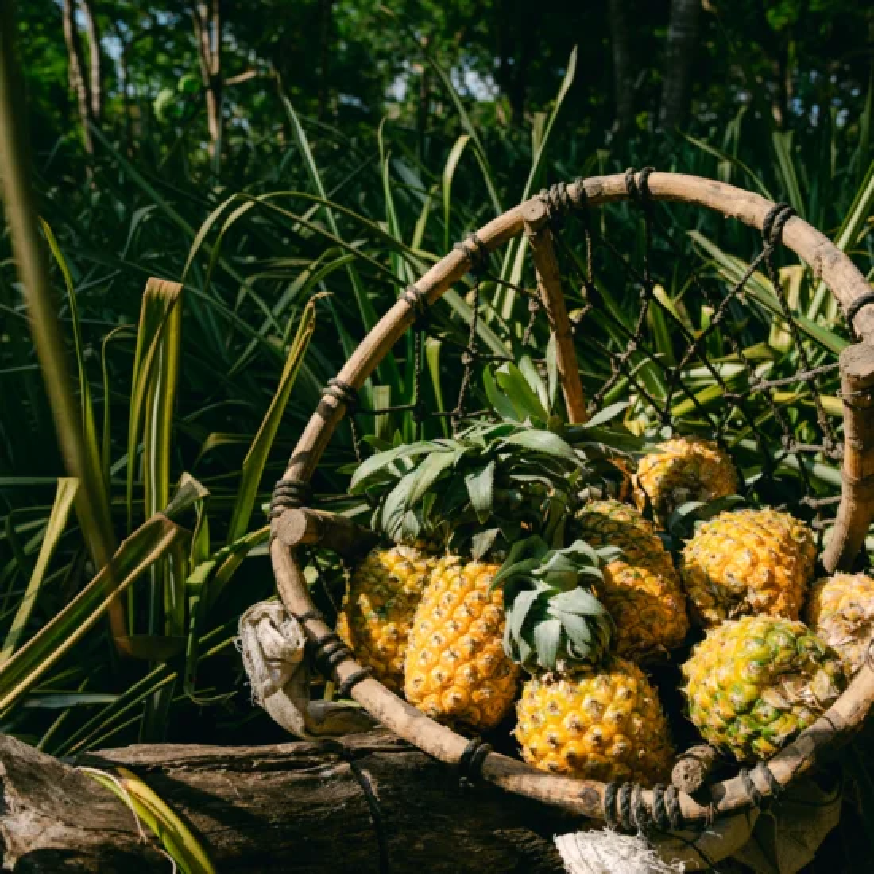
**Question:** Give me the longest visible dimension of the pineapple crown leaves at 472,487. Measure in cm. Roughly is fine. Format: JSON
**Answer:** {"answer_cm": 19}

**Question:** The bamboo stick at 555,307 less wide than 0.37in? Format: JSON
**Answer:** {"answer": false}

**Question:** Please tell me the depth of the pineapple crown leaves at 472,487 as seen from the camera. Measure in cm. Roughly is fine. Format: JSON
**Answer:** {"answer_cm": 110}

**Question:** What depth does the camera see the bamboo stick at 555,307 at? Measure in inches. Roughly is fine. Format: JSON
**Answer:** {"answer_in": 52}

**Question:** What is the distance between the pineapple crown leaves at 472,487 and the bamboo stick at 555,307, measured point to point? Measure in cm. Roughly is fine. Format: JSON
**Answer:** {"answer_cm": 29}

